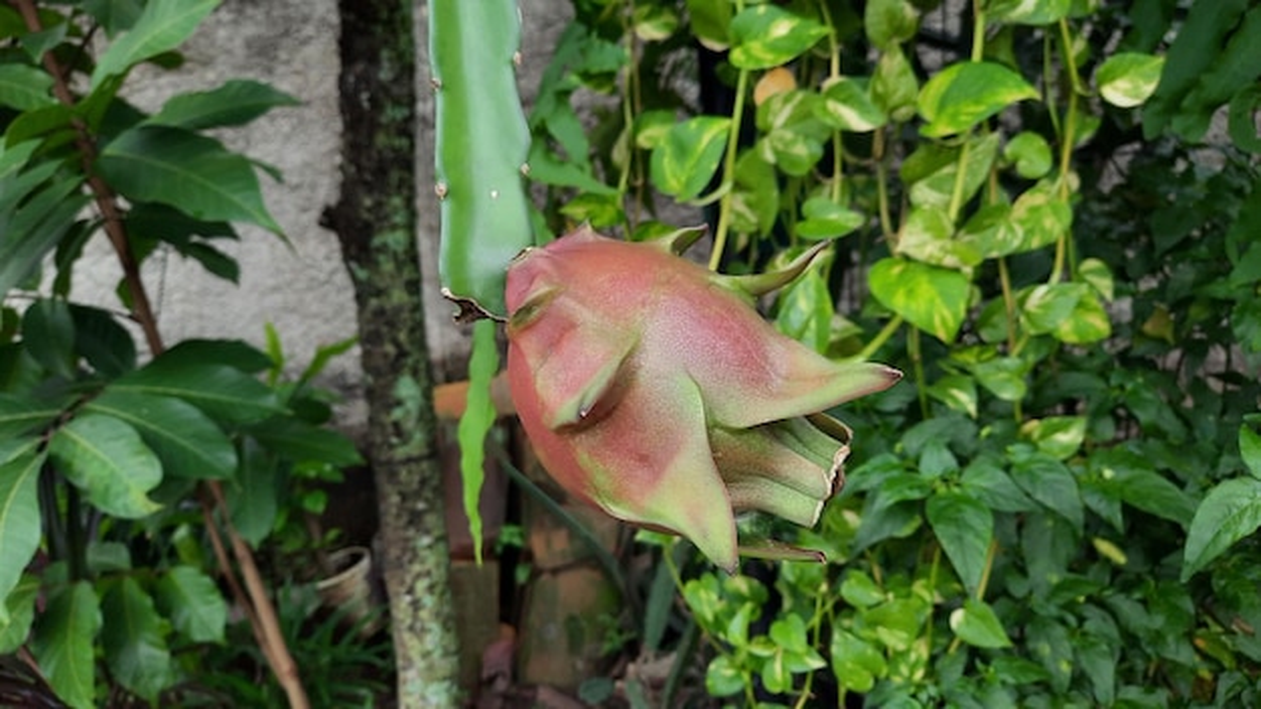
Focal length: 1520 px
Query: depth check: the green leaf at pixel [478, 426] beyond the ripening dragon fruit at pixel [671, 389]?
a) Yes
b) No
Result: a
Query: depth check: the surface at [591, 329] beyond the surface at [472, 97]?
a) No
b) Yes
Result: a
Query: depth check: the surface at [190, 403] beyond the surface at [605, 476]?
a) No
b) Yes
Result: b
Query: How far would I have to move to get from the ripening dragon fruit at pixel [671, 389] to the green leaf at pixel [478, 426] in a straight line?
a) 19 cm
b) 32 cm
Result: b
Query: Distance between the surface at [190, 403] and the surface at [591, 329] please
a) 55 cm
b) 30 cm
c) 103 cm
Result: a
